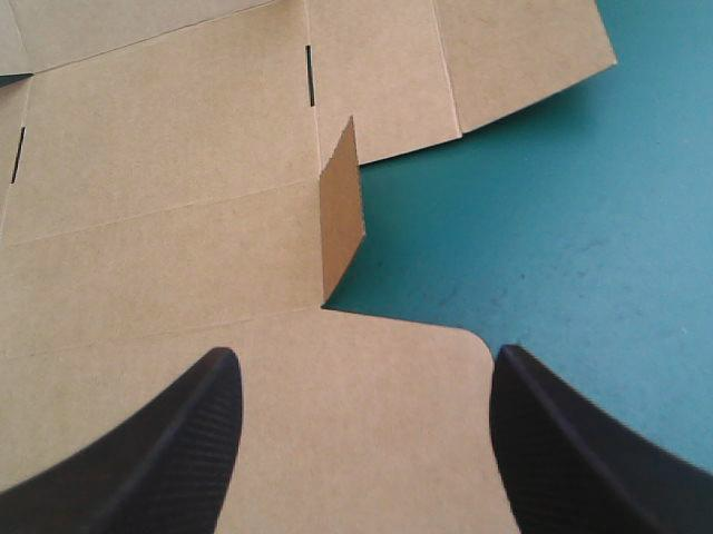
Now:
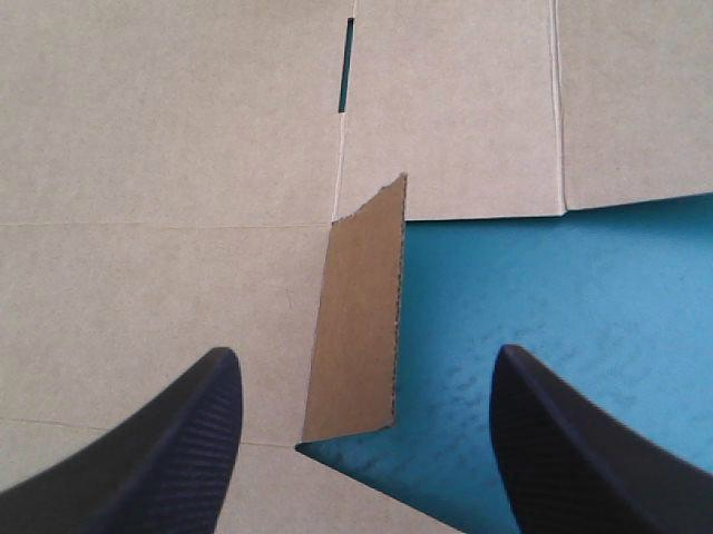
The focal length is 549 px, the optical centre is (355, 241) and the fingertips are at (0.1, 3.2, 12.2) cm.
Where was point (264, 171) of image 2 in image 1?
[268, 154]
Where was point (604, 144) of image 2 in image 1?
[477, 89]
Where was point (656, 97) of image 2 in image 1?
[501, 54]
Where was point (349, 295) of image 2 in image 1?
[335, 202]
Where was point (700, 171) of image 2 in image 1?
[531, 90]
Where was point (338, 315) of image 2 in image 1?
[332, 219]
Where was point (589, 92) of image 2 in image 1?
[464, 60]
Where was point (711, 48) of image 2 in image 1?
[526, 17]
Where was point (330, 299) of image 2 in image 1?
[325, 216]
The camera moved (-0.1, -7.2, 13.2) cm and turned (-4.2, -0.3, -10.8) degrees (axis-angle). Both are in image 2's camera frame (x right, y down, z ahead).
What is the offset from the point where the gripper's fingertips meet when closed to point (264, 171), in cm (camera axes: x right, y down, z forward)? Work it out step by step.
Same point in image 1: (268, 154)
Lens distortion: small
With the camera's turn undone = (268, 154) rotated by (4.2, 0.3, 10.8) degrees = (292, 98)
Shift in y = 98 - 171 = -73 px
Pixels from centre = 98 - 241 = -143 px
Depth = (focal length * move down - pixels from centre * move ahead) / shift = (549 * (-7.2) - (-143) * 13.2) / (-73) = (-3952.8 - (-1887.6)) / (-73) = -2065.2 / (-73) = 28.3 cm
Right of the camera = (x - centre x) * depth / focal length = (264 - 355) * 28.3 / 549 = -4.7 cm
Down from the camera = (y - centre y) * depth / focal length = (171 - 241) * 28.3 / 549 = -3.6 cm
Offset = (right, down, depth) - fingertips = (-4.7, -3.6, 28.3) - (0.1, 3.2, 12.2) = (-4.8, -6.8, 16.1) cm
Between the fingers? no
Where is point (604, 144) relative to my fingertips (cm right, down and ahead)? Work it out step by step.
Same point in image 1: (477, 89)
Lens distortion: small
With the camera's turn undone = (477, 89) rotated by (4.2, 0.3, 10.8) degrees = (513, 71)
Shift in x = 513 - 604 = -91 px
Pixels from centre = 513 - 355 = 158 px
Depth = (focal length * move right - pixels from centre * move ahead) / shift = (549 * (-0.1) - 158 * 13.2) / (-91) = (-54.9 - 2085.6) / (-91) = -2140.5 / (-91) = 23.5 cm
Right of the camera: about 10.5 cm
Down from the camera: about -4.1 cm
Offset = (right, down, depth) - fingertips = (10.5, -4.1, 23.5) - (0.1, 3.2, 12.2) = (10.4, -7.3, 11.3) cm
Between the fingers? no
